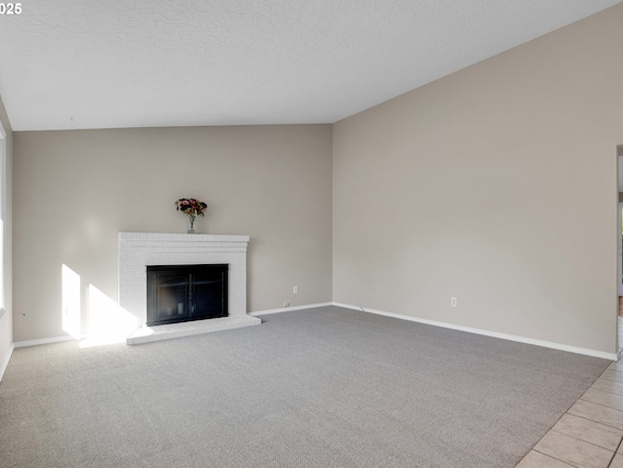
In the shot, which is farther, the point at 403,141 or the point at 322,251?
the point at 322,251

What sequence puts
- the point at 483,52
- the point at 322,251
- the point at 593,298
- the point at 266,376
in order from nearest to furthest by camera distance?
the point at 266,376, the point at 593,298, the point at 483,52, the point at 322,251

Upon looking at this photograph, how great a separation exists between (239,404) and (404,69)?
4042 mm

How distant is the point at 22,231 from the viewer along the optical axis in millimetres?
4172

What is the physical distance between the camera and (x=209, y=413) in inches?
95.5

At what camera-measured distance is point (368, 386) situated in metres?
2.87

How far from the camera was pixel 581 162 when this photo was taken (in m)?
3.75

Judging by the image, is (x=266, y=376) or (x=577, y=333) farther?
(x=577, y=333)

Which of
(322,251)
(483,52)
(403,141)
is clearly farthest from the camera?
(322,251)

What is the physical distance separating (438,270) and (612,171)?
7.19ft

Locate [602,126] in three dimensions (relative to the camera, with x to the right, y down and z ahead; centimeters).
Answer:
(285, -105, 360)

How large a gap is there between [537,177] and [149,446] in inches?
169

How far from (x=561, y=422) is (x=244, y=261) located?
433 centimetres

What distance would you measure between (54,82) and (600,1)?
482cm

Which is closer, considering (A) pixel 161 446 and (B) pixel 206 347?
(A) pixel 161 446

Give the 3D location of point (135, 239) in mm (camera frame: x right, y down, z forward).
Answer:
(-2194, 68, 4763)

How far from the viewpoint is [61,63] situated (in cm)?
271

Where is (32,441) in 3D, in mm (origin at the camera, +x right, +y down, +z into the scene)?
(-1540, 1143, 2126)

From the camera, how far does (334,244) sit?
22.3 ft

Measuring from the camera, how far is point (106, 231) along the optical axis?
183 inches

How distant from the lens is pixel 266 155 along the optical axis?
6.10 metres

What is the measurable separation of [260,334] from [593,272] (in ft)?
11.9

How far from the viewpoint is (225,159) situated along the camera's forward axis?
5.66m
